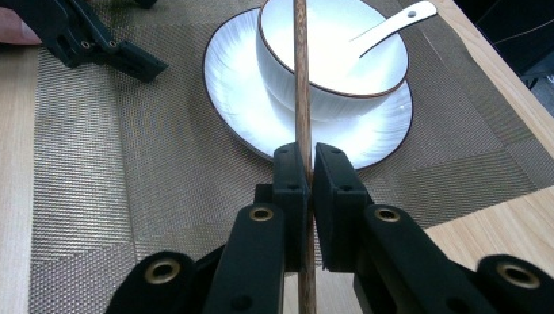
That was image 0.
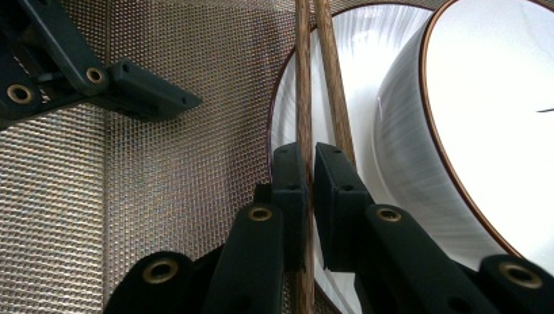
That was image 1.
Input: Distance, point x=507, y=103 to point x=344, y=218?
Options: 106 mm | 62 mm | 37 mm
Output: 106 mm
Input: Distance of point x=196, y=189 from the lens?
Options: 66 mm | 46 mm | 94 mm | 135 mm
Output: 135 mm
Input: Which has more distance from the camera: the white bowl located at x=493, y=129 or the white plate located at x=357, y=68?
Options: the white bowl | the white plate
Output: the white plate
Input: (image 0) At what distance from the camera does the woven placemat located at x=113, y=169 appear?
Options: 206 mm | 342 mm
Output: 206 mm
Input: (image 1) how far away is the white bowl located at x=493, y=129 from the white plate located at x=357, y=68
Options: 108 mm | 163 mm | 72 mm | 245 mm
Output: 72 mm
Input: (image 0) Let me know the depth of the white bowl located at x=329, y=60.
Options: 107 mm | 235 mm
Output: 235 mm
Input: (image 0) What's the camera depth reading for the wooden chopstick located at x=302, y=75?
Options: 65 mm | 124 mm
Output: 124 mm
